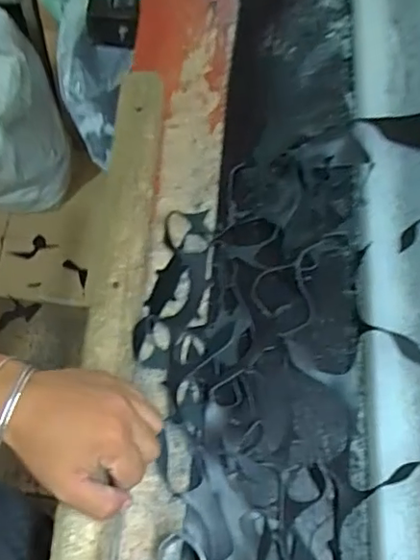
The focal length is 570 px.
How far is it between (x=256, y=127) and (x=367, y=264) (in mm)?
196

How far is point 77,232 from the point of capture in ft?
5.33

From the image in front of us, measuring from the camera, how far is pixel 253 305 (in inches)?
20.52

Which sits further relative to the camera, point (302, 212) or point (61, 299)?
point (61, 299)

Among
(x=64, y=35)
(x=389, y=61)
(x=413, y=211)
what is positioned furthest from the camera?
(x=64, y=35)

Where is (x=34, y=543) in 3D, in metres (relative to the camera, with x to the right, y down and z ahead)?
(-0.180, 0.270, 0.545)

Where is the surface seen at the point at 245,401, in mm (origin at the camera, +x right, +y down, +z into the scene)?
(30, 102, 473)

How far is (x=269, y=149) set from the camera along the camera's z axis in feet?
1.98

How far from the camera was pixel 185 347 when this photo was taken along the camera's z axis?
1.610ft

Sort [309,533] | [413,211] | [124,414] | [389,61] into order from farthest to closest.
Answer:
[389,61] > [413,211] > [309,533] > [124,414]

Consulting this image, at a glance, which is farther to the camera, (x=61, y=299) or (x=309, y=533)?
(x=61, y=299)

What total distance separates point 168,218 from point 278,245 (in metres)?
0.10

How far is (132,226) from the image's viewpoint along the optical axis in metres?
0.50

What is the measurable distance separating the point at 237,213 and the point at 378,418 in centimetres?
23.0

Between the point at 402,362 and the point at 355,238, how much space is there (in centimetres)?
13.7

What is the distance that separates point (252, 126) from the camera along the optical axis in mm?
628

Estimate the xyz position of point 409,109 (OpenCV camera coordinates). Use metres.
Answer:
(0.195, -0.163, 0.619)

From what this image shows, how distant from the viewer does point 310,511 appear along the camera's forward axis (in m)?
0.44

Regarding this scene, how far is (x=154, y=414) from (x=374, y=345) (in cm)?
19.7

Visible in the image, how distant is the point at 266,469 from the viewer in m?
0.45

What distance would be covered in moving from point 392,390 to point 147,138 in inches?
12.41

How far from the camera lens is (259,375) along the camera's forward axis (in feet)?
1.59
